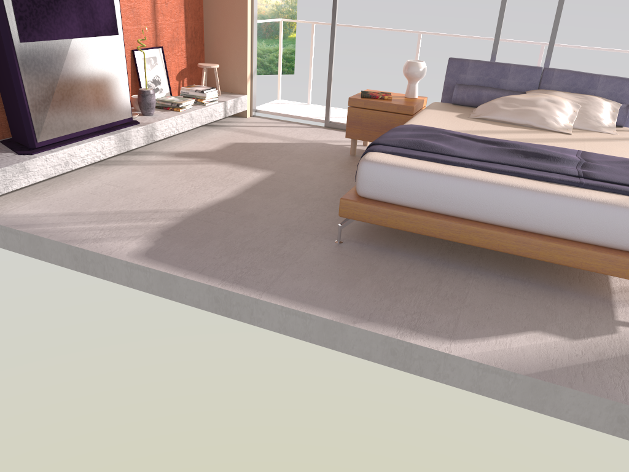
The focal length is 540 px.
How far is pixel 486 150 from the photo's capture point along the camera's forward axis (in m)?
3.52

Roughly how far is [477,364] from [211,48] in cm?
517

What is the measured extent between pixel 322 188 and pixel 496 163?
152 cm

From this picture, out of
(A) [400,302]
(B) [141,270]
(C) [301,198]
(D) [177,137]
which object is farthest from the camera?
(D) [177,137]

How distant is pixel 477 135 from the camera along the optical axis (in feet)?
13.2

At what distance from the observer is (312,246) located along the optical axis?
136 inches

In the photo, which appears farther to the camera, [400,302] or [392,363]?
[400,302]

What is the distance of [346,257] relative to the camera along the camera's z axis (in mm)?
3357

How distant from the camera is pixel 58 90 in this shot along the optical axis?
407 cm

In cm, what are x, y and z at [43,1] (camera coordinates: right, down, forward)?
(-191, -165, 384)

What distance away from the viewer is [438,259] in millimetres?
3400

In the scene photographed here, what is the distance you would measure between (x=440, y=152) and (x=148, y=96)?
298 cm

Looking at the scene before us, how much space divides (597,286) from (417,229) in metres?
1.10

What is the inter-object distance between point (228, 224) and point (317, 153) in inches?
75.9

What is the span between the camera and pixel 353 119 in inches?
203

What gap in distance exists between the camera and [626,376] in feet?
8.03

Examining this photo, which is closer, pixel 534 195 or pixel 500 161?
pixel 534 195

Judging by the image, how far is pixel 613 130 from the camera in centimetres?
437

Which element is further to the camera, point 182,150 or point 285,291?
point 182,150

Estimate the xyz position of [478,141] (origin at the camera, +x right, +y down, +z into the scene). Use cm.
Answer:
(111, -64, 370)

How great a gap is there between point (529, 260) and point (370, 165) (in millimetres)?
1193

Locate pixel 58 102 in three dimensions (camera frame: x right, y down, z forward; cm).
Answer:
(-192, -100, 408)

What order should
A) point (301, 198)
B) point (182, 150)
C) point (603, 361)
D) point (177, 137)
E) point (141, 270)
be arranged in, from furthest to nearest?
point (177, 137)
point (182, 150)
point (301, 198)
point (141, 270)
point (603, 361)
